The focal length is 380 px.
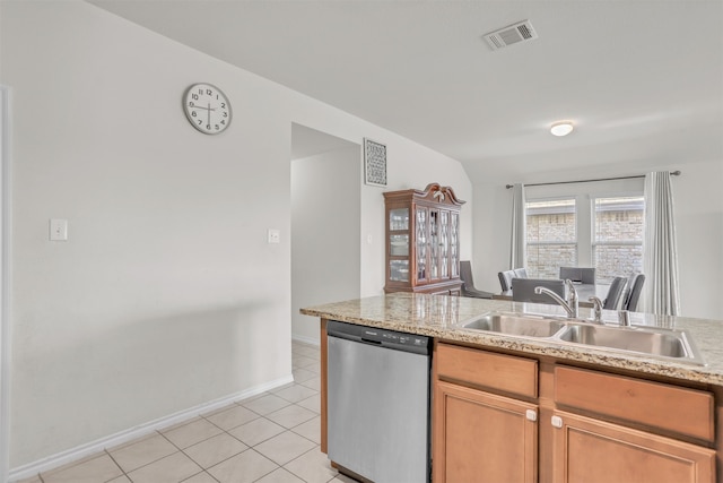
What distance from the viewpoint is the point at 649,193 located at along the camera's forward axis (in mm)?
5281

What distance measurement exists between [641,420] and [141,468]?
2.33 metres

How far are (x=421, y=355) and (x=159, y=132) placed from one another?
217 cm

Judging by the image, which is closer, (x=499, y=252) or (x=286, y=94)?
(x=286, y=94)

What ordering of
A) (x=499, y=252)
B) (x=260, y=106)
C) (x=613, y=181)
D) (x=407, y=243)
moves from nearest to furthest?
(x=260, y=106) → (x=407, y=243) → (x=613, y=181) → (x=499, y=252)

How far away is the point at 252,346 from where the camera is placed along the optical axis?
10.1 feet

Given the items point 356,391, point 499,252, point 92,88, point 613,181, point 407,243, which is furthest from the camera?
point 499,252

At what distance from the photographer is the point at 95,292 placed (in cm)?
222

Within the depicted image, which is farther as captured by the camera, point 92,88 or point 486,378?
point 92,88

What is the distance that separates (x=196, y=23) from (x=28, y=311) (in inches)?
75.3

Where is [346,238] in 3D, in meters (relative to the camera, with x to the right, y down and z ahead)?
(-0.17, -0.04, 4.29)

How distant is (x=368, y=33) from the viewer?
249 centimetres

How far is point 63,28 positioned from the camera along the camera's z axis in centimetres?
211

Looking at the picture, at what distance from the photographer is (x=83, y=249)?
7.13 ft

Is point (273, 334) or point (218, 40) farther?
point (273, 334)

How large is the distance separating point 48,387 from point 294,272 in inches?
115

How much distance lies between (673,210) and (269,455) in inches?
228

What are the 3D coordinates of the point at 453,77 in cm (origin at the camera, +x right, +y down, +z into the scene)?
(76, -135, 313)

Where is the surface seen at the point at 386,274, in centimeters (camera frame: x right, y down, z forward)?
(30, 39, 452)

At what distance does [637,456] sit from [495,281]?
565 cm

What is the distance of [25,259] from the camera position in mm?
1983

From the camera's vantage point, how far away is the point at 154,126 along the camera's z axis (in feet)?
8.16

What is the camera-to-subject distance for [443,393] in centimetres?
164
